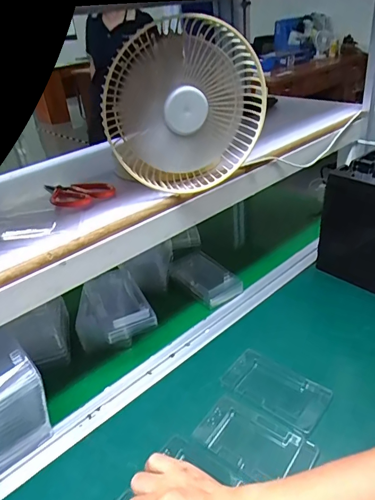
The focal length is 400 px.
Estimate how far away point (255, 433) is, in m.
0.452
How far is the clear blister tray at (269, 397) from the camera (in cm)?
51.7
